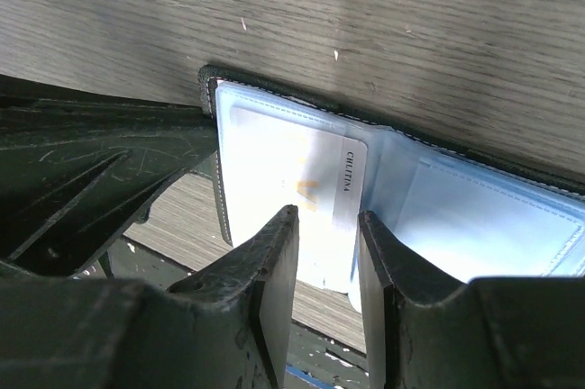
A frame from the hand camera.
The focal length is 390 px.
Q1. What's the depth to the whitish credit card at (292, 159), in cm?
A1. 14.9cm

Q2. What lateral offset separates the whitish credit card at (292, 159) from the gripper's fingertips, in cm?
A2. left 1.3cm

